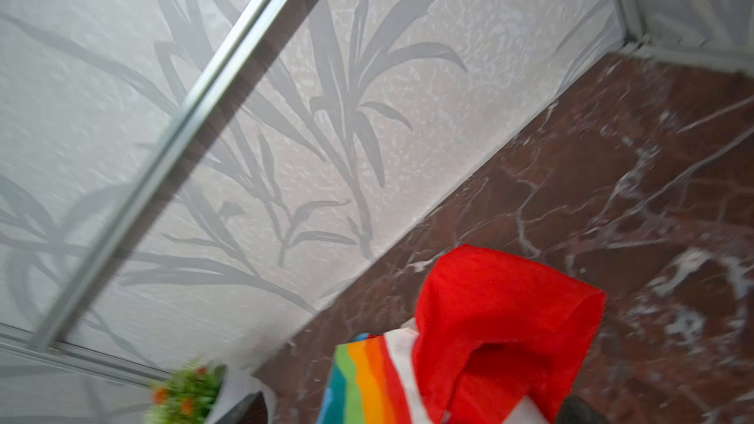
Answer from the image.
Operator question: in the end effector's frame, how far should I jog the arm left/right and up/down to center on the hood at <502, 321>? 10.3 centimeters to the right / 12.4 centimeters down
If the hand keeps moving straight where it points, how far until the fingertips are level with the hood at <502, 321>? 18.0 centimeters
